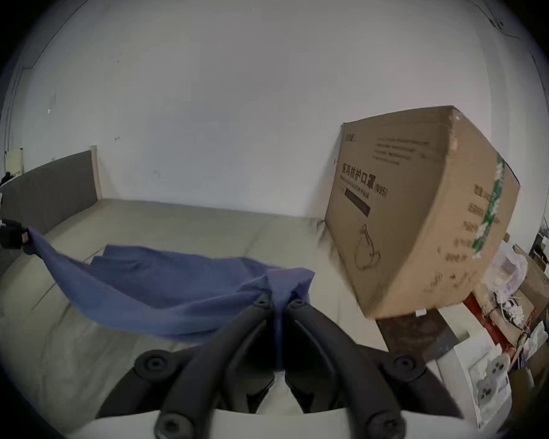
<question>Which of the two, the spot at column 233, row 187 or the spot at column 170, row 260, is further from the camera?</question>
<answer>The spot at column 233, row 187.</answer>
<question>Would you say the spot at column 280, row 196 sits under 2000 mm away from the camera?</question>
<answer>Yes.</answer>
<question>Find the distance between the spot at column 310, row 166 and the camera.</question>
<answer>796 mm.</answer>
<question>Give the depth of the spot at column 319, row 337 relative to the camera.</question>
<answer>61 mm.</answer>
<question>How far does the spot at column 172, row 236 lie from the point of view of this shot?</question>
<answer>588 mm.</answer>
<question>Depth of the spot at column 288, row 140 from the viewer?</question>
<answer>746 mm.</answer>
